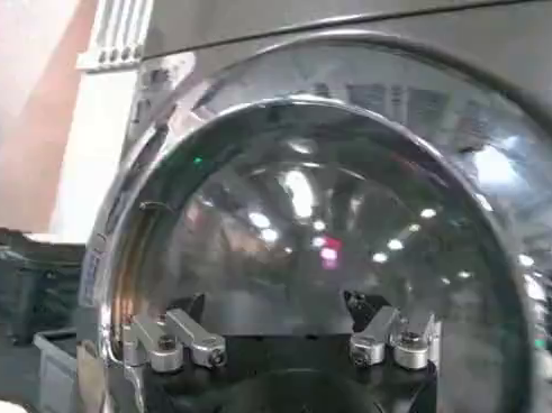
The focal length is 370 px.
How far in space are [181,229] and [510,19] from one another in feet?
1.30

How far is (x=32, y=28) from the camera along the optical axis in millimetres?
1363

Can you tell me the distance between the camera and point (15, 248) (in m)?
1.42

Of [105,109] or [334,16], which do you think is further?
[105,109]

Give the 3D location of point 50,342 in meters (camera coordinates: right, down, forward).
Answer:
(-0.646, 0.390, 1.002)

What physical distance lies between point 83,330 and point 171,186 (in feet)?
0.70

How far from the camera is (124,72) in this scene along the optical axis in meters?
1.75

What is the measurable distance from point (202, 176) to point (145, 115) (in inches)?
5.74

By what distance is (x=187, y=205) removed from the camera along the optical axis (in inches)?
17.62

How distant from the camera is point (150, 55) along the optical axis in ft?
1.69

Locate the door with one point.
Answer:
(323,201)

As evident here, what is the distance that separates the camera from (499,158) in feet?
0.91

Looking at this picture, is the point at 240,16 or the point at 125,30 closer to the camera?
the point at 240,16

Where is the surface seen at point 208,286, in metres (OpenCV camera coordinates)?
(-0.083, 0.098, 0.444)

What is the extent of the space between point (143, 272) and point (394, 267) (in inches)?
11.57

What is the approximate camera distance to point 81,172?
181.5cm

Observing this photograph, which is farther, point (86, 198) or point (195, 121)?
point (86, 198)

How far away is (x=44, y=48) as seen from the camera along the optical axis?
1.45 meters
